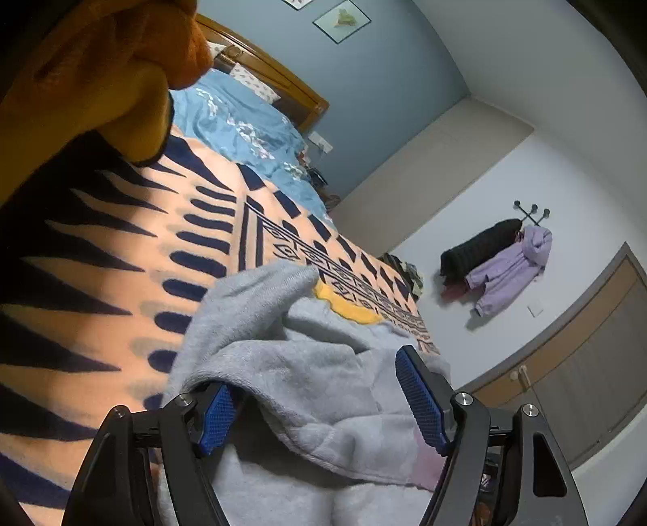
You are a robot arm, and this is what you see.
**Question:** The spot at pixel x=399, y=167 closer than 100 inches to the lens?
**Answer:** yes

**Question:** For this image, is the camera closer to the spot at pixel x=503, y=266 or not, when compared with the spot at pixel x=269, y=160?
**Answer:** no

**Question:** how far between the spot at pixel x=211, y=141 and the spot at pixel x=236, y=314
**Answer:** 30.5 inches

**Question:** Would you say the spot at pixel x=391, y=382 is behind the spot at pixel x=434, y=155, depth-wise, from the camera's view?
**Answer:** no

